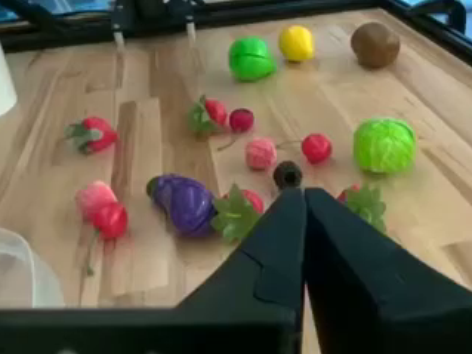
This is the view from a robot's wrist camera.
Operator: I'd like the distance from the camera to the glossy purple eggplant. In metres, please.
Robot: 0.344
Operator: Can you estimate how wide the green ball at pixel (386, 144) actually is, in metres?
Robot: 0.047
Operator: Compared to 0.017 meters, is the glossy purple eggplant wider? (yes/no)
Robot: yes
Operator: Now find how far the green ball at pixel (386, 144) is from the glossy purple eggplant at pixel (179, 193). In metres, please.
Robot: 0.161
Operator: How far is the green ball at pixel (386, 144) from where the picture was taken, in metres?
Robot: 0.373
